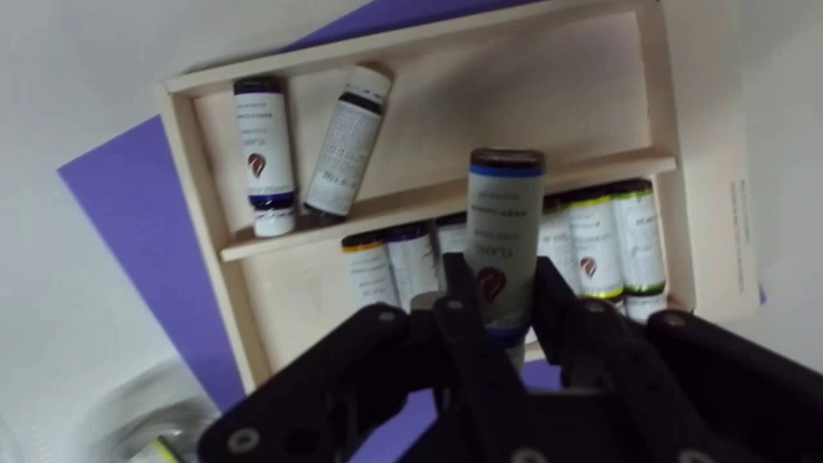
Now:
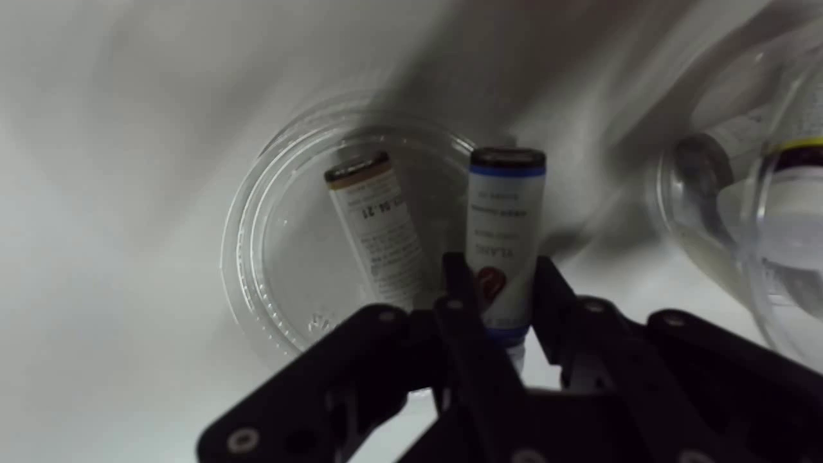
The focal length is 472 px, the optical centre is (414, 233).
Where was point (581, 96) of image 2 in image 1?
[64, 418]
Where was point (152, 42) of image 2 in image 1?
out of view
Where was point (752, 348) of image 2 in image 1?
on the gripper
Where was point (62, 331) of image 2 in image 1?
out of view
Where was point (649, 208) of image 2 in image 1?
out of view
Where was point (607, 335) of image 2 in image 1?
on the gripper
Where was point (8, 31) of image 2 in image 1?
out of view
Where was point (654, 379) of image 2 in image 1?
on the gripper
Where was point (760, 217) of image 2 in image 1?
out of view
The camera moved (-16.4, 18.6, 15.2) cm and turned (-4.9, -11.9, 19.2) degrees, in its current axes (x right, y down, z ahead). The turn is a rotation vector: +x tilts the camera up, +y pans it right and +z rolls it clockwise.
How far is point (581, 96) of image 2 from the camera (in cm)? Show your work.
Same point in image 1: (64, 418)
Lens distortion: small
Without the rotation = (64, 418) rotated by (4.9, 11.9, -19.2) degrees = (265, 432)
Disparity in y = 432 - 96 = 336 px
Pixels from centre = 432 - 233 = 199 px
Depth = (focal length × move down - pixels from centre × move ahead) / disparity = (472 × 18.6 - 199 × 15.2) / 336 = (8779.2 - 3024.8) / 336 = 5754.4 / 336 = 17.1 cm
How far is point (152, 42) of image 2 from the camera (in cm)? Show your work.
Same point in image 1: out of view, so can't triangulate
Depth by eye ≈ 17.6 cm
